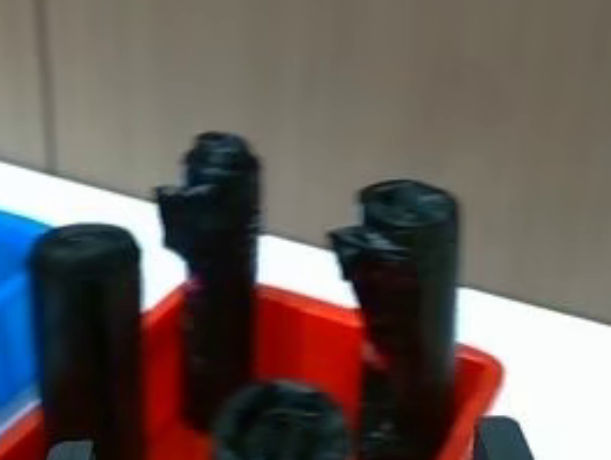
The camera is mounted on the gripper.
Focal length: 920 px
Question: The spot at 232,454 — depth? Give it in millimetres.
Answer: 251 mm from the camera.

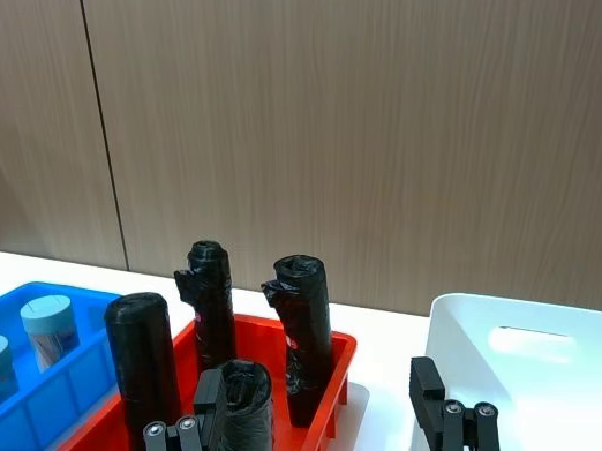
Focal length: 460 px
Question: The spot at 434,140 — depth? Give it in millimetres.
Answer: 542 mm from the camera.

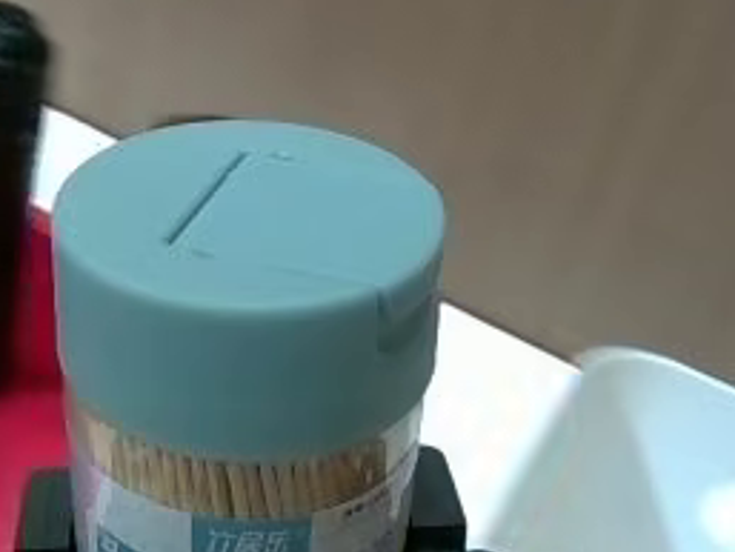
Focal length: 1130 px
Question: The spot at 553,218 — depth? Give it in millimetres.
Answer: 553 mm from the camera.

